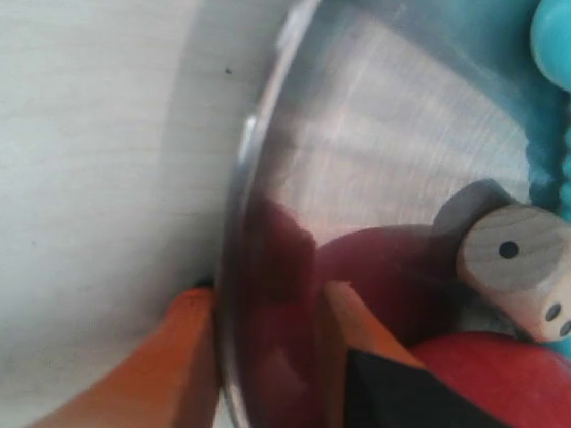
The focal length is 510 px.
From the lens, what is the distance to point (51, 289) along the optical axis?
11.0 centimetres

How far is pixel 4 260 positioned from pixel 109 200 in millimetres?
24

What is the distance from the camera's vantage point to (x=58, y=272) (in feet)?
0.36

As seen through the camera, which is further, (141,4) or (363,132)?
(363,132)

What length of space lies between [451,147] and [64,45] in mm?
96

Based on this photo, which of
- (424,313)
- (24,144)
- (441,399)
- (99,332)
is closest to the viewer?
(441,399)

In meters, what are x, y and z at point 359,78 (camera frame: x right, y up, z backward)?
(0.017, 0.031, -0.116)

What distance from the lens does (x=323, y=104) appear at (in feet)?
0.37

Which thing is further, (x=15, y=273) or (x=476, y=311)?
(x=476, y=311)

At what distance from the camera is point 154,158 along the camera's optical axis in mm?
108

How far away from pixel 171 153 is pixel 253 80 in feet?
0.08

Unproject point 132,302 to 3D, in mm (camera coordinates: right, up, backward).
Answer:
(-36, -21, -119)

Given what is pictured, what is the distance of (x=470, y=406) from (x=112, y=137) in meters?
0.08

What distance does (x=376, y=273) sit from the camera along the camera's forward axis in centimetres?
13.5

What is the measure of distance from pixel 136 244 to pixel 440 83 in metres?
0.08

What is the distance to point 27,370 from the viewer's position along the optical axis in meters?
0.11

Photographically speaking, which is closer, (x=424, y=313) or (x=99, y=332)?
(x=99, y=332)

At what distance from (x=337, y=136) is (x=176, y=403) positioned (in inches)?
2.75

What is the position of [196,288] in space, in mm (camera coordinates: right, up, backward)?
(-19, -16, -110)

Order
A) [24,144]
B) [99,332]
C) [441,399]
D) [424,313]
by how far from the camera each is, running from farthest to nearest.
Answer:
[424,313]
[99,332]
[24,144]
[441,399]

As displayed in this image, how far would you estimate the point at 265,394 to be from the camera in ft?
0.42

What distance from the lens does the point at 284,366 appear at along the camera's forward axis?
0.419 ft

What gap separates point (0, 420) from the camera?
0.12m
